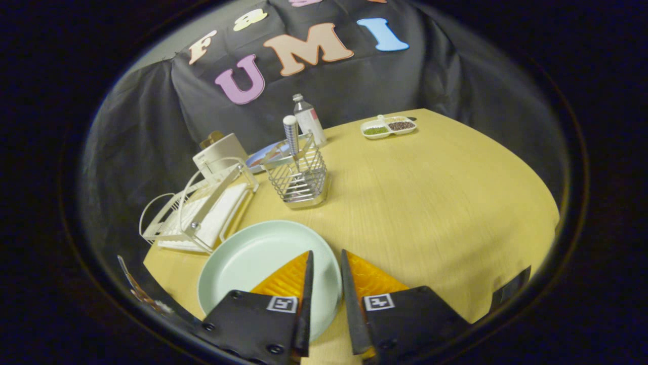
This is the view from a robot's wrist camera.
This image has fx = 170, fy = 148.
[request] Estimate the distance from the camera to the surface at (416, 146).
A. 14.5 cm
B. 60.8 cm
C. 124.2 cm
D. 29.7 cm
[reply] D
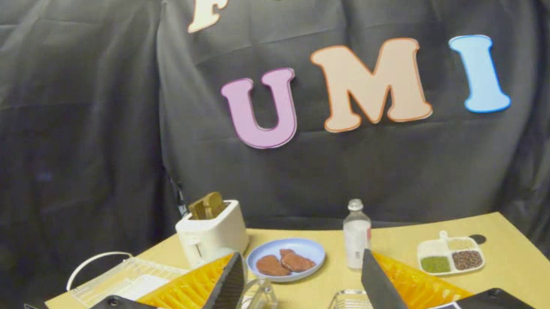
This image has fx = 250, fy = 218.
[request] Estimate the distance from the camera to the surface at (411, 18).
A. 59.9 cm
B. 126.0 cm
[reply] A
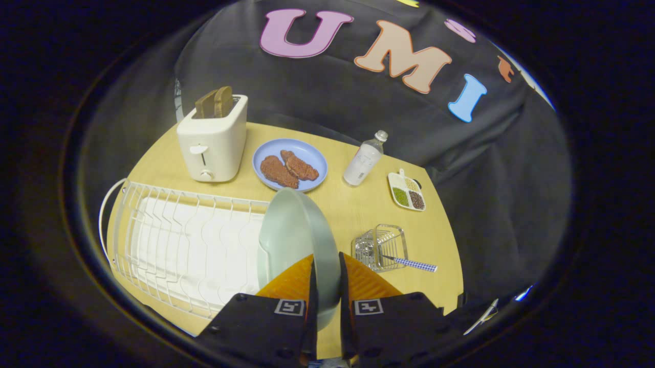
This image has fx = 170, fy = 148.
[request] Estimate the distance from the camera to the surface at (326, 183).
A. 13.2 cm
B. 25.0 cm
C. 89.8 cm
D. 47.4 cm
[reply] D
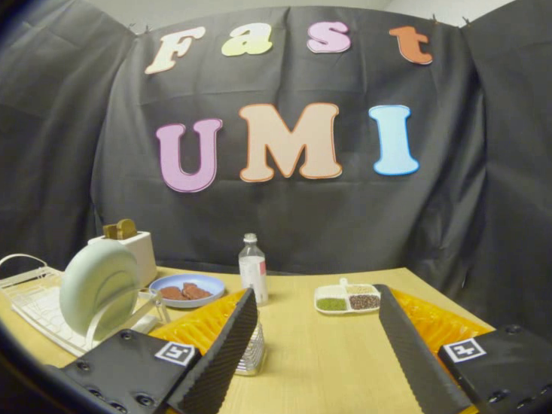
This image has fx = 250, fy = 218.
[request] Estimate the distance from the camera to the surface at (279, 179).
A. 84.3 cm
B. 49.5 cm
[reply] A
